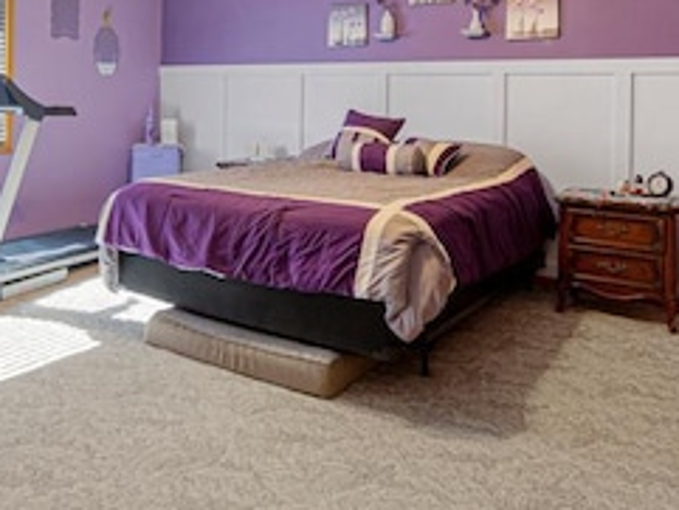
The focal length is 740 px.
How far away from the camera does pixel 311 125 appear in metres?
5.59

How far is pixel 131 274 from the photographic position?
3610 mm

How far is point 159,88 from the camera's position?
20.7ft

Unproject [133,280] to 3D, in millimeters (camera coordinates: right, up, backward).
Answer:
(-1037, -107, -3604)

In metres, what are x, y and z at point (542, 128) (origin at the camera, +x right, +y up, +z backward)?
(1.24, 0.83, -4.74)

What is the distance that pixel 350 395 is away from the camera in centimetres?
304

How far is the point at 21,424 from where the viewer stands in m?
2.60

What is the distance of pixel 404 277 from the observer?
2.83 meters

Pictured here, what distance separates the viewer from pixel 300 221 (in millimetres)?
3033

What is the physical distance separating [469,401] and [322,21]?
3.40m

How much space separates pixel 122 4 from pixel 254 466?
4.62 meters

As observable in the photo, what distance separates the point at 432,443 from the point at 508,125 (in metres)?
2.73

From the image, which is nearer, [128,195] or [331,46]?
[128,195]

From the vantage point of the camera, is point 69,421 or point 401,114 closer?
point 69,421

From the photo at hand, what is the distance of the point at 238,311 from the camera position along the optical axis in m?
3.25

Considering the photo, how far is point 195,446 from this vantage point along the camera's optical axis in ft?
8.34

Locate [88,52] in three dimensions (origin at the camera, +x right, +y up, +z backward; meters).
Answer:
(-2.04, 1.65, -5.57)

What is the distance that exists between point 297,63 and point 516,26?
67.1 inches

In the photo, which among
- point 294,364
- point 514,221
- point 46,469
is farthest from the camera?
point 514,221

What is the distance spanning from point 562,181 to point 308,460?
289cm

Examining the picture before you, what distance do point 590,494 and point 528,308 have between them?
6.62 feet

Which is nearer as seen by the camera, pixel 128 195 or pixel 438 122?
pixel 128 195

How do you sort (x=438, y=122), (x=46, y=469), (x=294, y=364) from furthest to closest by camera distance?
(x=438, y=122), (x=294, y=364), (x=46, y=469)
